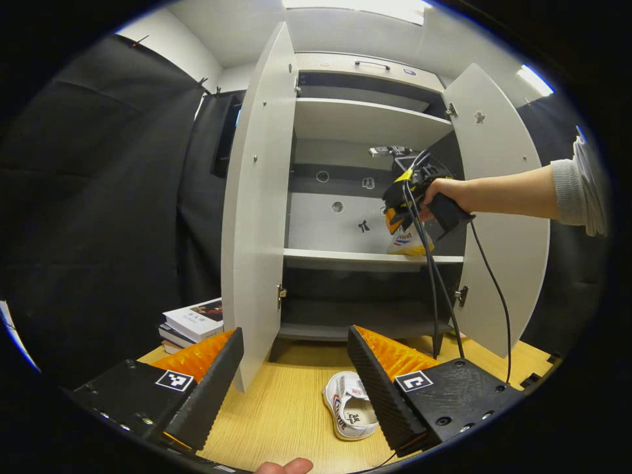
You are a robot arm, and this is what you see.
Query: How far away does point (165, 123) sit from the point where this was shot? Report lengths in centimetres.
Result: Approx. 61.5 cm
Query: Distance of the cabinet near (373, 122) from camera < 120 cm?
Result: Yes
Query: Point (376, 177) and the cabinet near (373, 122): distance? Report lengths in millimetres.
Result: Approx. 228 mm
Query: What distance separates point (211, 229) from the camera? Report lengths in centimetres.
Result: Approx. 79.7 cm
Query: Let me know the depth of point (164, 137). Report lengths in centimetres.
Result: Approx. 63.0 cm
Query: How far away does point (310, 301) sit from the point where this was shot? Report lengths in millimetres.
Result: Approx. 658 mm
